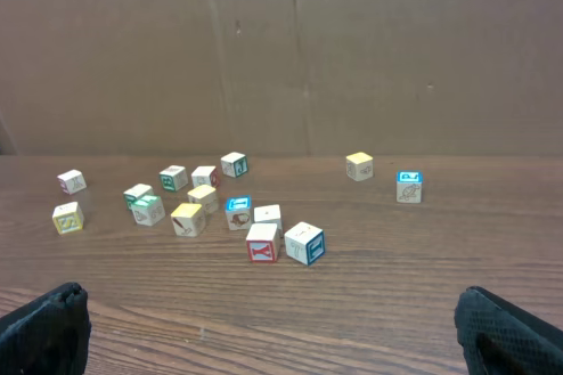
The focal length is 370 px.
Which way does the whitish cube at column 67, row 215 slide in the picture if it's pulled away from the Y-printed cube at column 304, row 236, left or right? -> left
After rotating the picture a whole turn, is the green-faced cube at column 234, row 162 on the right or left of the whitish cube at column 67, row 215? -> right
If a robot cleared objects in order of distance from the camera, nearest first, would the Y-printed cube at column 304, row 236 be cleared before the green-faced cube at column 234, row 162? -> yes
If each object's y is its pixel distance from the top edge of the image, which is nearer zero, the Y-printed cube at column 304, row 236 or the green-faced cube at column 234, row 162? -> the green-faced cube
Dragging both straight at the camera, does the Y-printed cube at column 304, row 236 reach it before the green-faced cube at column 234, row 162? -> yes
